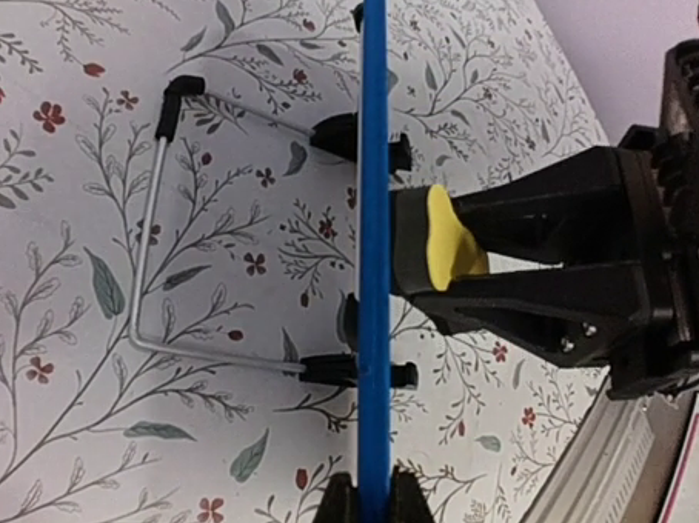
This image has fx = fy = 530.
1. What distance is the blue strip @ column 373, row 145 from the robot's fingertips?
70 millimeters
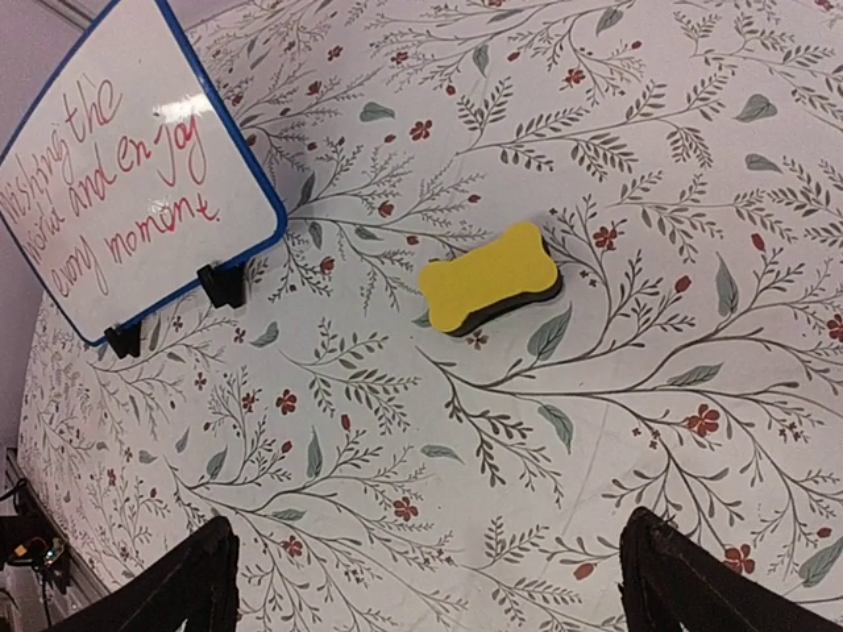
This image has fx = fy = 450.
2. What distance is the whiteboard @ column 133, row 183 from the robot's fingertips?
311 millimeters
